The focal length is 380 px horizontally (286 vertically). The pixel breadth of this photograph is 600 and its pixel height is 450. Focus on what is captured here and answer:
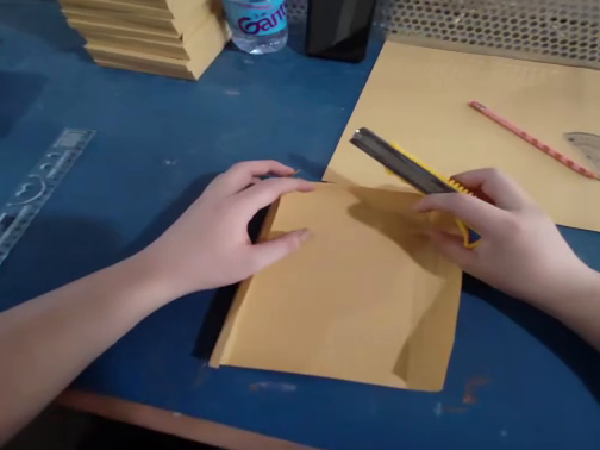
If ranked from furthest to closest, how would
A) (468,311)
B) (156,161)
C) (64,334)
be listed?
(156,161) > (468,311) > (64,334)

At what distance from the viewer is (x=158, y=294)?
0.895 feet

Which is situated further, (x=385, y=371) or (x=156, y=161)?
(x=156, y=161)

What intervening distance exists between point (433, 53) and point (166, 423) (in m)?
0.58

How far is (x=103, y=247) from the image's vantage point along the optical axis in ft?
1.16

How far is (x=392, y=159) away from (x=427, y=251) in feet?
0.37

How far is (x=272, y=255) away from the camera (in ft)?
0.91

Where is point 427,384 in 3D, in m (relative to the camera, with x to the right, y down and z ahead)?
(0.091, 0.150, 0.275)

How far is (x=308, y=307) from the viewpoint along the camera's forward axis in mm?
306

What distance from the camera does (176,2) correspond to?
0.38 m

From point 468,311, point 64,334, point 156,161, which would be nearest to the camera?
point 64,334

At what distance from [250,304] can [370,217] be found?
0.473 ft

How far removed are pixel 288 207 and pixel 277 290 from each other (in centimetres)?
10.2

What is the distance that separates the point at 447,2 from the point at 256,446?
633 mm

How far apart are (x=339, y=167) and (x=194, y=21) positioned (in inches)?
10.96

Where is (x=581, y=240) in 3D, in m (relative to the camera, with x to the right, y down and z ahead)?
(0.251, 0.018, 0.325)

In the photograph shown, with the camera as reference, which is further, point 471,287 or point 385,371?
point 471,287

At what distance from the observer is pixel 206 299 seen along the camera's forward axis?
30.8 cm

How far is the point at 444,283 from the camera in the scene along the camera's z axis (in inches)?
12.24

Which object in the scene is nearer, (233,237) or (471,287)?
(233,237)

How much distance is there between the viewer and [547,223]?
258mm

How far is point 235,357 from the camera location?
29.5 centimetres

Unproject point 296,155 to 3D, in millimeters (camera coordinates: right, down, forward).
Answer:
(-3, -96, 390)
